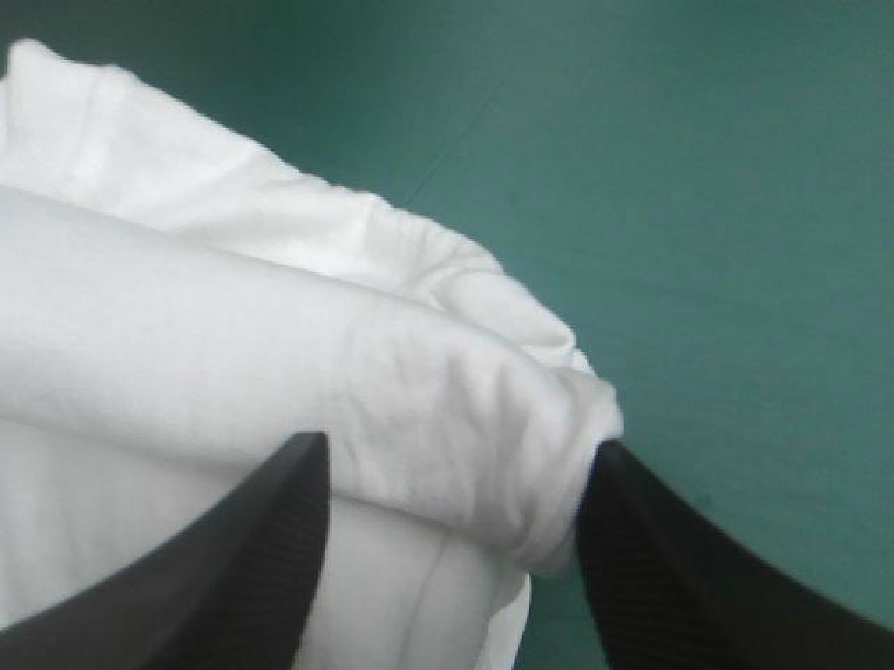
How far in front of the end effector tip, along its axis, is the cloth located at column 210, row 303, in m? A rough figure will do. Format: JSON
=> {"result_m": 0.01}
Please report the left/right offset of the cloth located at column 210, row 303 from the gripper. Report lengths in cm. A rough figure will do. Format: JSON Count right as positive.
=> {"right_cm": -4}
